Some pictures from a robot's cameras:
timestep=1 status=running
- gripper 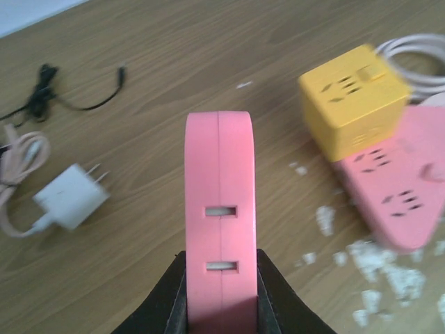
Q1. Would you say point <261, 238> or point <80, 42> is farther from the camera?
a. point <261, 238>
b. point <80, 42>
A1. b

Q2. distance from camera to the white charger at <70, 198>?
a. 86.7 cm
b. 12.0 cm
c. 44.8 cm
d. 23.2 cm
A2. d

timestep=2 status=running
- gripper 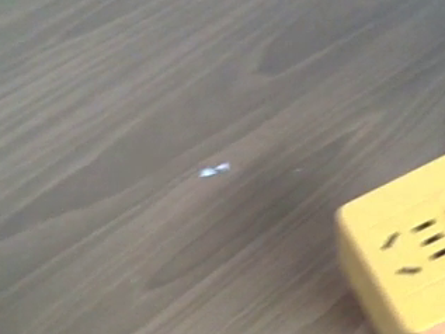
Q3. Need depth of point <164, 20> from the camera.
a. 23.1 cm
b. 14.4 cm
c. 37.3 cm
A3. c

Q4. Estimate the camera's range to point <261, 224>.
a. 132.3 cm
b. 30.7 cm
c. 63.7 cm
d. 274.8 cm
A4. b

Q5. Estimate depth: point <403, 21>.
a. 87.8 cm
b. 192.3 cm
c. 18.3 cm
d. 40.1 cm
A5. d

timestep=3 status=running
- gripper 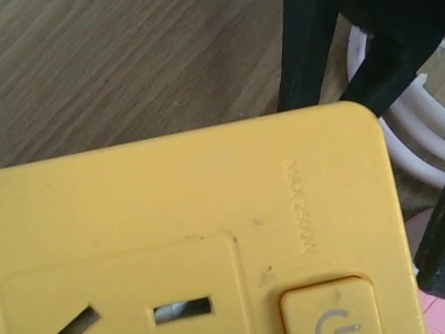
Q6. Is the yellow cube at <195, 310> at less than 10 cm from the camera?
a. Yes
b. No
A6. a

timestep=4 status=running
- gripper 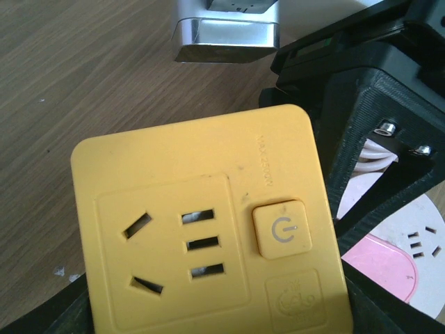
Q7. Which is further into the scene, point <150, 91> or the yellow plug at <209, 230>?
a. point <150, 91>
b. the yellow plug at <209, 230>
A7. a

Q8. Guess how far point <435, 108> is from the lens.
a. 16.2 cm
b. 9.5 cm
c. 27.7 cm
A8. b

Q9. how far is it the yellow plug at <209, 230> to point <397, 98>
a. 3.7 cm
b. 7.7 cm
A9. b

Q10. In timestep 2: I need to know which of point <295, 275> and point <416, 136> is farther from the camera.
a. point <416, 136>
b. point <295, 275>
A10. a

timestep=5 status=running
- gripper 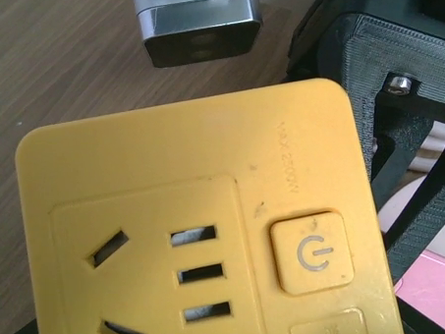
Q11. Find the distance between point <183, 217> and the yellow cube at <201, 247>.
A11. 0.6 cm

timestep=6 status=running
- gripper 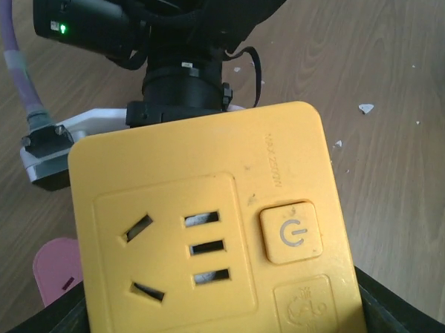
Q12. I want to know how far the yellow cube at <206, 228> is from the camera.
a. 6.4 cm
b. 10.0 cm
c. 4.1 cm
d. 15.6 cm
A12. a

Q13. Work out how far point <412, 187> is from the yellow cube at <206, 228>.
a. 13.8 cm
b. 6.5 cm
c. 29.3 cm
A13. c

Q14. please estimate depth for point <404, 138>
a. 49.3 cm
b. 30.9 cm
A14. b

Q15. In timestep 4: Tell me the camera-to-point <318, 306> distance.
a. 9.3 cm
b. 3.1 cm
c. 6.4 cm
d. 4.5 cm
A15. c

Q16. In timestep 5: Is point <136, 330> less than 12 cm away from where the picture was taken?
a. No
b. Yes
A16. b

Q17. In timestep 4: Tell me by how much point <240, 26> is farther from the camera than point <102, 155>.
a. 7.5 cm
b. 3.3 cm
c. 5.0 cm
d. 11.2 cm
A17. b

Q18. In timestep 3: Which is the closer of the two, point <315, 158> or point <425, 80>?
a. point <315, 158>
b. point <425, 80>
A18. a

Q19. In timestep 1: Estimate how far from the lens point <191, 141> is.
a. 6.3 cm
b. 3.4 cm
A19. a

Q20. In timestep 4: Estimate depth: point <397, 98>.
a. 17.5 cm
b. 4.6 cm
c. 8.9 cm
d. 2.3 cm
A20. c

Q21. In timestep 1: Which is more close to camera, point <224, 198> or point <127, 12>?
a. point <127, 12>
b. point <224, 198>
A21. b

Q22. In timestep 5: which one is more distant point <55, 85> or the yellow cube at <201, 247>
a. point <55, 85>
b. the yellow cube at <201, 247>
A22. a

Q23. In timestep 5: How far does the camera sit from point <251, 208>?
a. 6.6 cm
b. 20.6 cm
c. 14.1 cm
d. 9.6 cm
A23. a

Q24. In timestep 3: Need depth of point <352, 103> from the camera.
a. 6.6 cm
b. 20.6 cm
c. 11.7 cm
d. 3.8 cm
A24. a

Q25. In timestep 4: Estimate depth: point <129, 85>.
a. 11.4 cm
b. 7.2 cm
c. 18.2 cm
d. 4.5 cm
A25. c

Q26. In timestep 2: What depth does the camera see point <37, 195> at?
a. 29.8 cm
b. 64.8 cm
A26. a

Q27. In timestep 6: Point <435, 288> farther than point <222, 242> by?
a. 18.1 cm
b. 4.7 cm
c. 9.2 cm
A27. a

